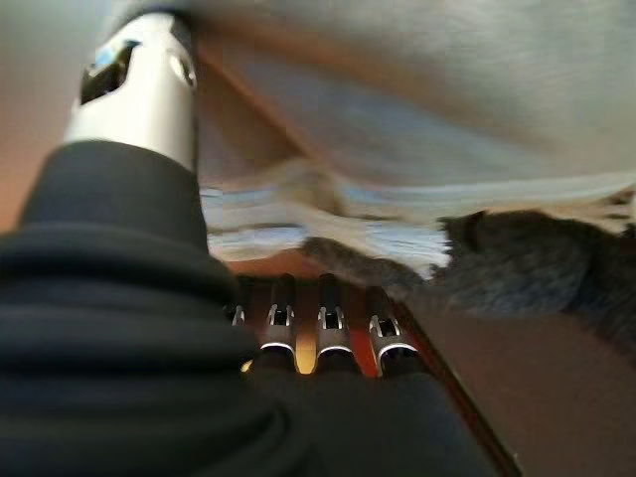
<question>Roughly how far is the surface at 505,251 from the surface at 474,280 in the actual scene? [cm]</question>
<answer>The distance of the surface at 505,251 from the surface at 474,280 is about 3.7 centimetres.</answer>
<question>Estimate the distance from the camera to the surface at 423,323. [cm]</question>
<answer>The range from the camera to the surface at 423,323 is 97.9 centimetres.</answer>
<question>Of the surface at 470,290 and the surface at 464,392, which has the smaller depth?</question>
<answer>The nearer to the camera, of the surface at 470,290 and the surface at 464,392, is the surface at 470,290.</answer>
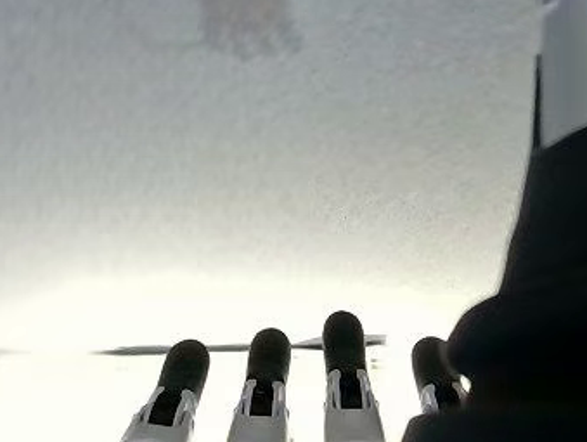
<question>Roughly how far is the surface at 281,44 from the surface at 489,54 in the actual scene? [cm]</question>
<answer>The distance of the surface at 281,44 from the surface at 489,54 is about 20.8 centimetres.</answer>
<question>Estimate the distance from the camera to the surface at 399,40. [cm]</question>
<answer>The range from the camera to the surface at 399,40 is 51.4 centimetres.</answer>
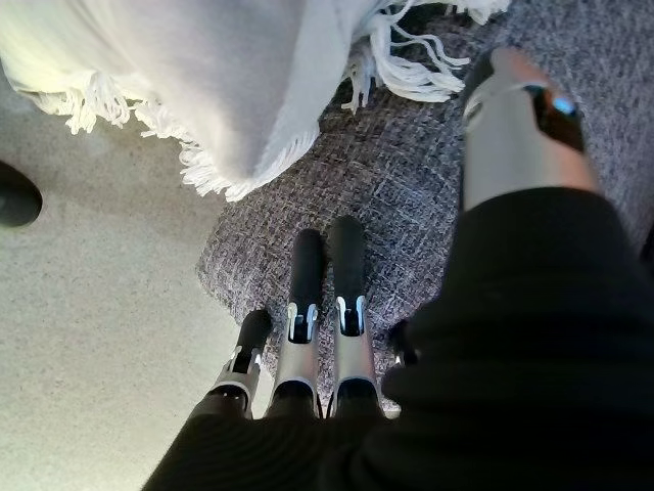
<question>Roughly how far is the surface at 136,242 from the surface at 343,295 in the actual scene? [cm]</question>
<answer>The distance of the surface at 136,242 from the surface at 343,295 is about 37.1 centimetres.</answer>
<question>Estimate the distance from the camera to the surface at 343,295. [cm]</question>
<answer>The range from the camera to the surface at 343,295 is 12.5 centimetres.</answer>
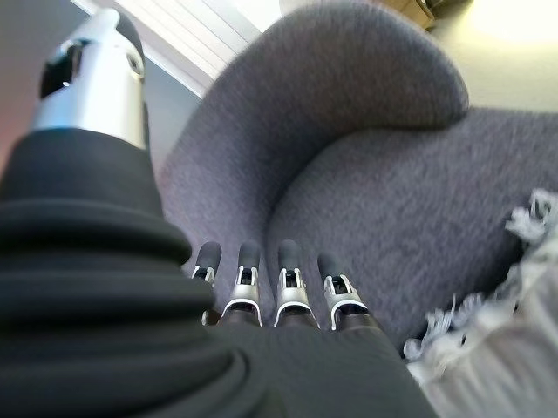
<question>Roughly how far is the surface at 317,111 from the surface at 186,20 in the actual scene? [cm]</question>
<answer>The distance of the surface at 317,111 from the surface at 186,20 is about 123.1 centimetres.</answer>
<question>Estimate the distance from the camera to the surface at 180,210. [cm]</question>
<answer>The range from the camera to the surface at 180,210 is 72.5 centimetres.</answer>
